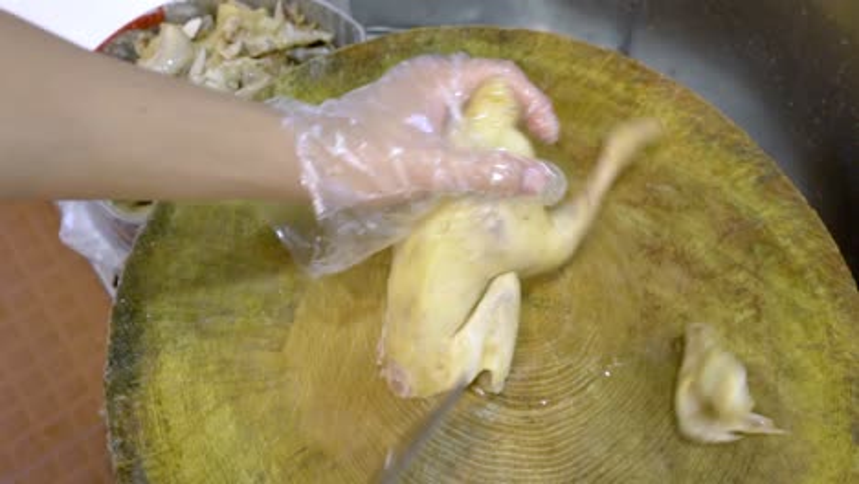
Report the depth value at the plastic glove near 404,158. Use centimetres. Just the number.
66.0
